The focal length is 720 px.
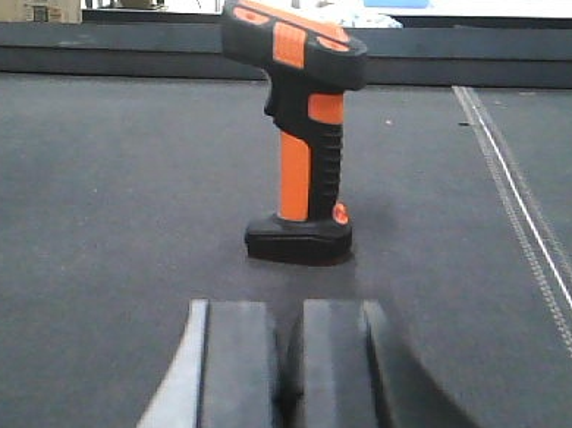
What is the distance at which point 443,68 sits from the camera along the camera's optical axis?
103.9 cm

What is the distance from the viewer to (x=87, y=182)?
2.212 feet

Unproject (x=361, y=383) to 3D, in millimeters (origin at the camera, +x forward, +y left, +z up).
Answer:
(98, -10, -22)

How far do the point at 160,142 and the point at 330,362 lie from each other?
0.71 metres

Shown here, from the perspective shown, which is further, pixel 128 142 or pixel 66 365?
pixel 128 142

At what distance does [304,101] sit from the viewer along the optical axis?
1.616 feet

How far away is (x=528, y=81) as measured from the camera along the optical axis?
1.03m

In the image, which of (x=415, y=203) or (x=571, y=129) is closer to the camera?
(x=415, y=203)

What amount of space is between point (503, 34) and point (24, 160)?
666mm

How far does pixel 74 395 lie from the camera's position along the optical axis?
1.274 ft

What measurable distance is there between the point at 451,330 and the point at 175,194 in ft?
0.97

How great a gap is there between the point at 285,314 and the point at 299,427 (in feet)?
1.22

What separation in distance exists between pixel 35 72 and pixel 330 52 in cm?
78.1

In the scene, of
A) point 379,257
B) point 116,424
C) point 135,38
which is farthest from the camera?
point 135,38

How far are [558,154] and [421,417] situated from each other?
723mm

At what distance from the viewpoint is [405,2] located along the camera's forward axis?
7.634 ft

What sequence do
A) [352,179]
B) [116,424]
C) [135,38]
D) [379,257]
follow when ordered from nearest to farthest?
[116,424] → [379,257] → [352,179] → [135,38]

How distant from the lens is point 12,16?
1116 mm

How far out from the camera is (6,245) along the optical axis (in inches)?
21.69

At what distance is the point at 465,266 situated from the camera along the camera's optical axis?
1.728 ft

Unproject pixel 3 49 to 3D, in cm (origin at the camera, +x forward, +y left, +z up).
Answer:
(110.7, 43.5, 25.5)

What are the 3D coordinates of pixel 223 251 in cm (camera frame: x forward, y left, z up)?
(54.4, 4.6, -2.8)
